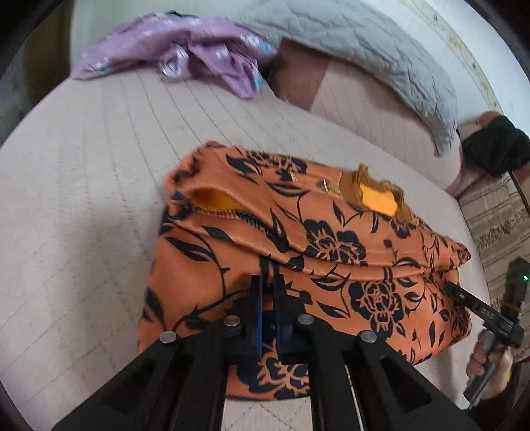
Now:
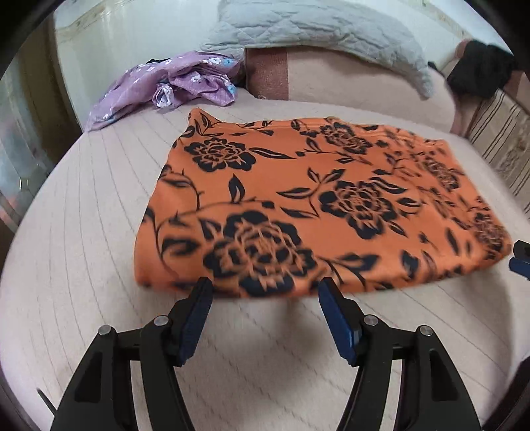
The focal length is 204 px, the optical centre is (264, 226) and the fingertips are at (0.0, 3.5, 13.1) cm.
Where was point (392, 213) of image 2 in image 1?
[400, 312]
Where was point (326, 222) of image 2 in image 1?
[355, 322]
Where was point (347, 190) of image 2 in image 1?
[372, 283]
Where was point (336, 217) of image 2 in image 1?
[363, 319]
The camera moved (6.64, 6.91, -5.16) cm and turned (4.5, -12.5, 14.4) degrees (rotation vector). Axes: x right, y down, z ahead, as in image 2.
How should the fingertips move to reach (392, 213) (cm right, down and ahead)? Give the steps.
Match in image 1: (400, 312)
Lens distortion: too large to triangulate
Estimated depth: about 15.3 cm
Right of the camera: about 11.1 cm
Down from the camera: about -1.2 cm
From the fingertips = (right, down, depth) - fingertips = (11.1, -1.2, 15.3) - (0.0, 3.5, 13.1) = (11.1, -4.7, 2.2) cm
Between the fingers? no
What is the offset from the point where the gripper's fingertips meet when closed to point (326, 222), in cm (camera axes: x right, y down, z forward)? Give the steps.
Match in image 1: (355, 322)
Lens distortion: too large to triangulate
Estimated depth: about 14.7 cm
Right of the camera = (x - centre x) * depth / focal length = (326 - 264) * 14.7 / 204 = 4.5 cm
Down from the camera = (y - centre y) * depth / focal length = (222 - 226) * 14.7 / 204 = -0.3 cm
From the fingertips = (right, down, depth) - fingertips = (4.5, -0.3, 14.7) - (0.0, 3.5, 13.1) = (4.5, -3.8, 1.6) cm
Between the fingers? no
